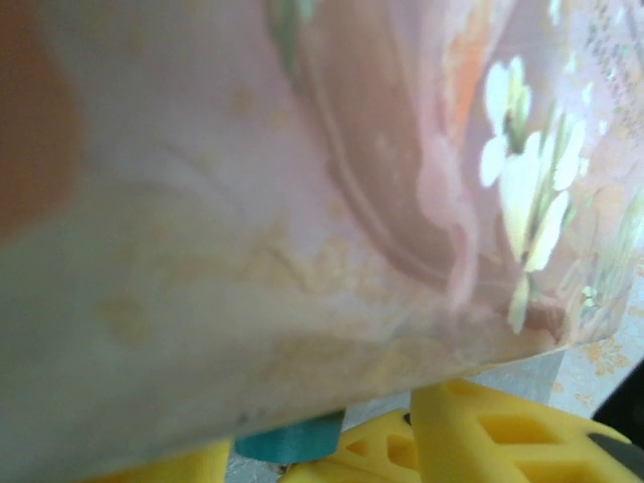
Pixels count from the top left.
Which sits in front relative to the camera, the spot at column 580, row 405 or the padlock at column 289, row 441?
The padlock at column 289, row 441.
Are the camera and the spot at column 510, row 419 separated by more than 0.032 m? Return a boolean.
True
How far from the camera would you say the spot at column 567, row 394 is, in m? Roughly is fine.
0.58 m.
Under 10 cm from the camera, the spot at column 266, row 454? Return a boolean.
True
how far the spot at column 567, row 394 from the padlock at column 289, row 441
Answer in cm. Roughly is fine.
66 cm.
